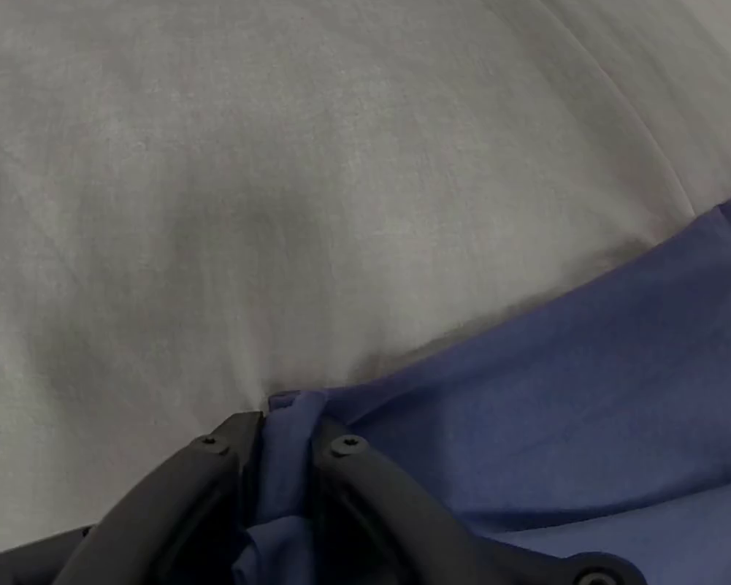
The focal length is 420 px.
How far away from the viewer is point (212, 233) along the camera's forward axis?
0.351ft

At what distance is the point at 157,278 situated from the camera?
0.329 ft

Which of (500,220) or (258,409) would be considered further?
(500,220)

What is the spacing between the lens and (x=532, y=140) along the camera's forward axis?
0.14m

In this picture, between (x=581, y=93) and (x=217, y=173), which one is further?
(x=581, y=93)

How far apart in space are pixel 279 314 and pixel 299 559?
0.202 ft

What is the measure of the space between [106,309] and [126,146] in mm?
56

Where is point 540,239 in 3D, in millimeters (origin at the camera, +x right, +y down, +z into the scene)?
(54, -15, 121)

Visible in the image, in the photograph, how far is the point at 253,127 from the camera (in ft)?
0.40

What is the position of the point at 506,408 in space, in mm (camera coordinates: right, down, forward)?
(44, 36, 122)

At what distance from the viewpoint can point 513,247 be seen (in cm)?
11.9

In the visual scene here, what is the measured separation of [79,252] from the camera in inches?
3.89

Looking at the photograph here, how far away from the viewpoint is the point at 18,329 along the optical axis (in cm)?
8.8

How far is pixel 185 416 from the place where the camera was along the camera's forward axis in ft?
0.30

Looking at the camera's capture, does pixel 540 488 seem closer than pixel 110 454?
No

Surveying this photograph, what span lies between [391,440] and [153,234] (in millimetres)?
89

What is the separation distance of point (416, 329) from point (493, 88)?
101 millimetres

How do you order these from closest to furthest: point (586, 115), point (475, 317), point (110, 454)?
point (110, 454) < point (475, 317) < point (586, 115)

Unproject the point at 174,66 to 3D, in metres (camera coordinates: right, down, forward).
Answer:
(-0.070, -0.084, 0.127)

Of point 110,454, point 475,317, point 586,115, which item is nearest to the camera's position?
point 110,454

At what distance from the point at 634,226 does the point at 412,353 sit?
9.6 cm

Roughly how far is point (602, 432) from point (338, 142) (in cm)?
13.2

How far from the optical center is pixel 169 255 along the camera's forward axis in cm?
10.3
